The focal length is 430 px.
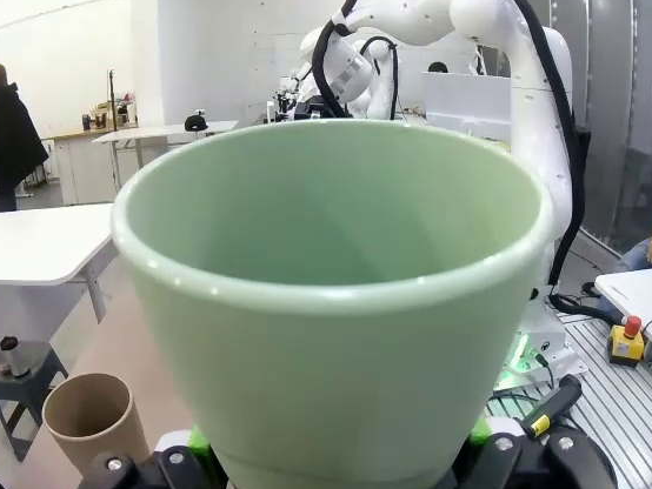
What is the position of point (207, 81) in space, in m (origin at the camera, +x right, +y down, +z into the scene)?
(-1.366, -1.888, 4.585)

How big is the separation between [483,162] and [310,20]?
5.070 meters

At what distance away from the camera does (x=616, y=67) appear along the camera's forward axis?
2.762 m

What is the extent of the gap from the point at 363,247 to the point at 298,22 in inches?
198.89

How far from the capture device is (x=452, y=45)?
172.42 inches

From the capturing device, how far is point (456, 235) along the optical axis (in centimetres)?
10.5

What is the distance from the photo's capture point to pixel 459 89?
2.108 meters

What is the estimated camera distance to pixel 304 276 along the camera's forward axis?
0.424 feet

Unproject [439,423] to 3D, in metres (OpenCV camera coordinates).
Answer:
(0.020, 0.032, 0.069)

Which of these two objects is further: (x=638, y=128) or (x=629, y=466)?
(x=638, y=128)

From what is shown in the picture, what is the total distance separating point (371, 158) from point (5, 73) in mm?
4071

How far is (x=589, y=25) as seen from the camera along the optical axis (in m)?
2.950

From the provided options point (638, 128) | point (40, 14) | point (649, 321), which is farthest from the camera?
point (40, 14)

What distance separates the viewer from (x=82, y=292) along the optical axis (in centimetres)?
245.0

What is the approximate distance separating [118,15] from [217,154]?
4978mm

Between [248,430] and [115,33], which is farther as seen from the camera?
[115,33]

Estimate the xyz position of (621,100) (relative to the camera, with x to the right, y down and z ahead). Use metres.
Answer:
(2.453, -1.187, 2.795)

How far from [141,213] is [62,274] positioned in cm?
99.6

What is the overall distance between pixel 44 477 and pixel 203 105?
4640 millimetres

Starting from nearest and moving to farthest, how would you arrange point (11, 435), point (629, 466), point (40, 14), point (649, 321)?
point (629, 466) < point (649, 321) < point (11, 435) < point (40, 14)

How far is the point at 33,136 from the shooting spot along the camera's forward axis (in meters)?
3.178

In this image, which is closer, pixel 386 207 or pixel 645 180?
pixel 386 207

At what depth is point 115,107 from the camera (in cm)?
358.2
